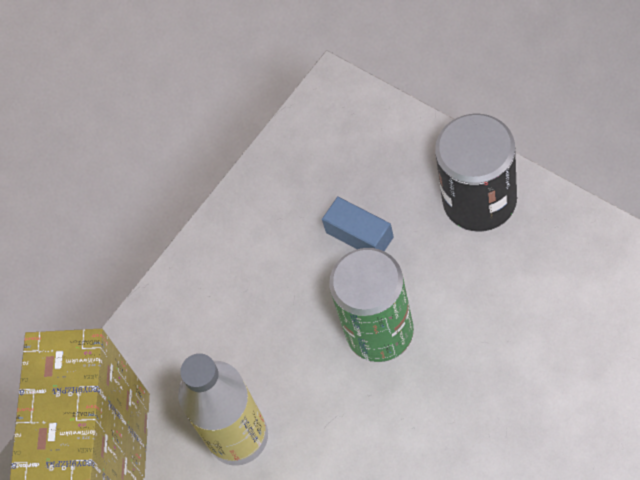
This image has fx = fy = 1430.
Along the viewing direction, how far away is the can at <372, 304>?
A) 0.7m
B) 2.2m
C) 1.3m
C) 1.3m
Find the distance between the spot at pixel <213, 56> and the camera.
A) 0.6m
B) 2.5m
C) 5.1m
D) 1.3m
B) 2.5m
Along the viewing direction, how far away is the bottle at <222, 410>?
A) 2.0m
B) 3.2m
C) 1.2m
C) 1.2m
Measure the straight-line distance from the bottle at <222, 410> to the spot at pixel <474, 178>.
A) 0.2m
B) 0.3m
C) 1.1m
D) 0.6m
B) 0.3m
